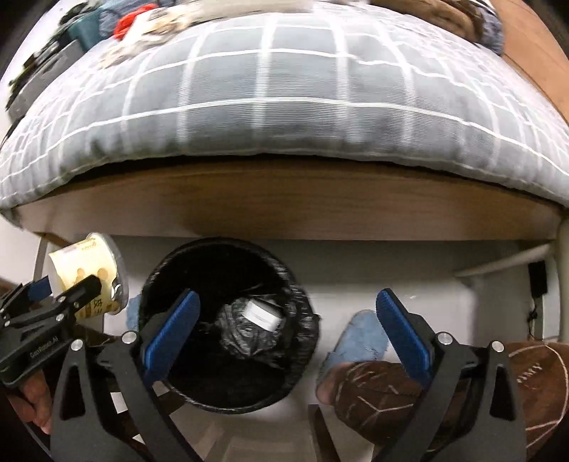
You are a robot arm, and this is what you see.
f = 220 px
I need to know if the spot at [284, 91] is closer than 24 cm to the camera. yes
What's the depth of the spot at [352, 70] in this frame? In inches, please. 4.3 in
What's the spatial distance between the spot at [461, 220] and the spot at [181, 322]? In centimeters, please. 34.7 cm
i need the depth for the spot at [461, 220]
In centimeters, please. 24.9 cm
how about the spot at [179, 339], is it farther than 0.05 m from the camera yes
